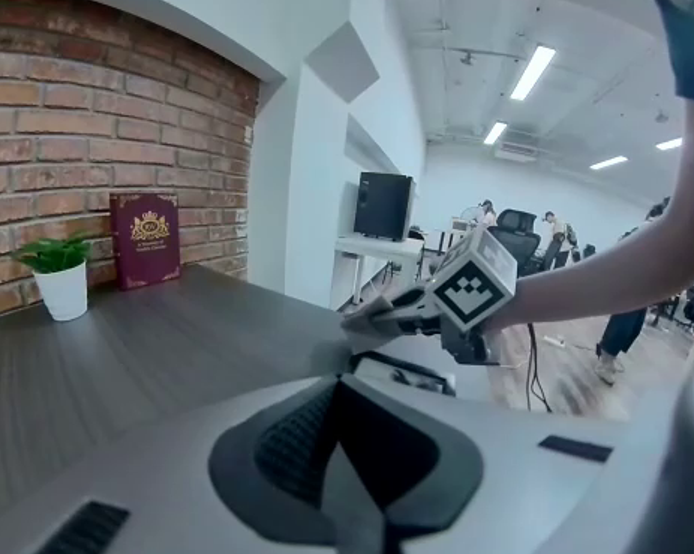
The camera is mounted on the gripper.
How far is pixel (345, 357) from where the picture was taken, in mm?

It's 337 mm away.

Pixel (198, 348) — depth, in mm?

The camera is 294 mm from pixel (198, 348).

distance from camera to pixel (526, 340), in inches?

It's 76.8 in away.

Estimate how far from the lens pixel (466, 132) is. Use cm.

Maybe 402.0 cm.

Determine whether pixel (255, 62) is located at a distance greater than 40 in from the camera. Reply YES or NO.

NO

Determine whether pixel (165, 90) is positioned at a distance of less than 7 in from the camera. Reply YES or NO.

NO

